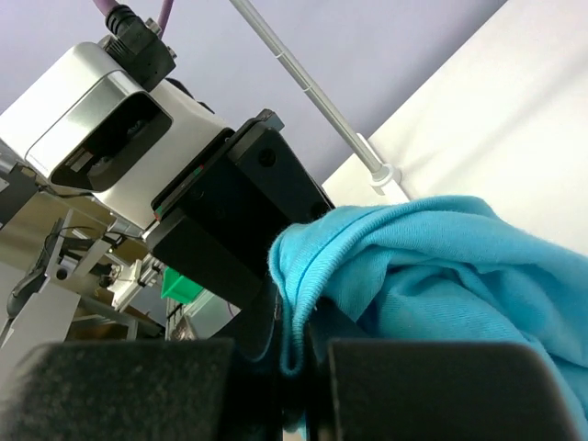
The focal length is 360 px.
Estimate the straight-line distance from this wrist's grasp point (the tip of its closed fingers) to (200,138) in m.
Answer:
0.068

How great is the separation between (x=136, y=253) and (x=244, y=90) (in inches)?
41.64

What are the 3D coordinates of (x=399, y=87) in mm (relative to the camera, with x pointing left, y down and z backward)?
(-235, -317, -829)

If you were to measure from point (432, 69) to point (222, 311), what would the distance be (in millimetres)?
759

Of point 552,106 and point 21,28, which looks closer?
point 552,106

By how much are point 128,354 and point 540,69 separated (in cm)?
74.2

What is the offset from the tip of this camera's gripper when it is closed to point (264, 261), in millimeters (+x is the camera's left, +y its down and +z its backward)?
(14, -2, -21)

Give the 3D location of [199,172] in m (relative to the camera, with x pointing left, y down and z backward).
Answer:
(0.041, -0.022, -0.151)

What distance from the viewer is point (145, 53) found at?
115 millimetres

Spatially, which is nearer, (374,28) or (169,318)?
(374,28)

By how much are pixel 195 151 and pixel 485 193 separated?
0.503 metres

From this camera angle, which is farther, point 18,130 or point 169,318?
point 169,318

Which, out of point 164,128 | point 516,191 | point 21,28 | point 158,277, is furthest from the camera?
point 158,277

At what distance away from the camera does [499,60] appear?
0.665m

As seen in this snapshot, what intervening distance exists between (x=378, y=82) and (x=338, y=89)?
96 millimetres

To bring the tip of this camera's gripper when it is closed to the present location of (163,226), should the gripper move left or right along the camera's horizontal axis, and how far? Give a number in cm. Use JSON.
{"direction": "left", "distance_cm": 5.2}

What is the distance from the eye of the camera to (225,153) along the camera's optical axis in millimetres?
148

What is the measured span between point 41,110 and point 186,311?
3.191 feet

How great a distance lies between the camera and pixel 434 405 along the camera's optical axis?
0.030m

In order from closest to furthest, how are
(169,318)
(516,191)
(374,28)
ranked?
(516,191) → (374,28) → (169,318)

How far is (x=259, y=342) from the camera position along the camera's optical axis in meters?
0.074

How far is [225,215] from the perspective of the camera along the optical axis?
6.19 inches

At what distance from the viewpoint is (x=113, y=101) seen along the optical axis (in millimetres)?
110

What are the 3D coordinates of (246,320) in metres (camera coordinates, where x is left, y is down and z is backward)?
(0.012, 0.023, -0.088)

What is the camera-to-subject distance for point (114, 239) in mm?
830

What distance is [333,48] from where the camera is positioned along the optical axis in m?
0.748

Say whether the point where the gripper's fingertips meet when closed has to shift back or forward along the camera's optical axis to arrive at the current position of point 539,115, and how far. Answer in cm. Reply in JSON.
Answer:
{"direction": "forward", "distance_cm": 39.1}
